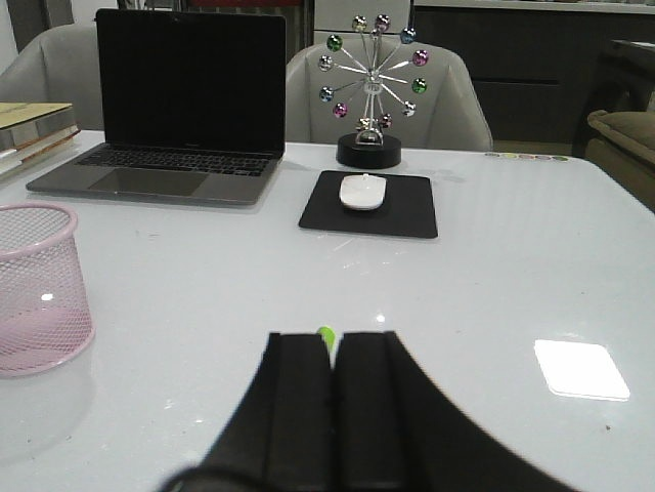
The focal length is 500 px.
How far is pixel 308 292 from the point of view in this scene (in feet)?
1.530

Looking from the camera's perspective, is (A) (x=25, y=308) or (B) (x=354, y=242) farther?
(B) (x=354, y=242)

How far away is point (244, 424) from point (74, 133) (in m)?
0.862

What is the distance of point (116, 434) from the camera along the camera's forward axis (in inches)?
12.54

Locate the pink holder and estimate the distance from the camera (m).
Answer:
(36, 287), 0.341 m

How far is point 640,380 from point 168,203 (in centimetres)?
52.7

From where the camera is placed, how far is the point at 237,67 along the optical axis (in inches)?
30.52

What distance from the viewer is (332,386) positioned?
9.8 cm

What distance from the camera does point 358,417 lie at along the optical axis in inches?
3.51

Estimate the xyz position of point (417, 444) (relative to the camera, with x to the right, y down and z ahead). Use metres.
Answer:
(0.014, 0.033, 0.079)

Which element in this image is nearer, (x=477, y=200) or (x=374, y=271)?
(x=374, y=271)

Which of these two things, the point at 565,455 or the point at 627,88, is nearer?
the point at 565,455

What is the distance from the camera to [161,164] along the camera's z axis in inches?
29.31

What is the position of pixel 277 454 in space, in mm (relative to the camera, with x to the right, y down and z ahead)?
(-7, 34, 78)

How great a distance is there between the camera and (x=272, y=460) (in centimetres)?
7.7

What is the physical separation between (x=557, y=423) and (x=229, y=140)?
0.630 metres

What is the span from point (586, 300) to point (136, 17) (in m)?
0.720

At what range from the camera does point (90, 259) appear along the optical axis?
510mm
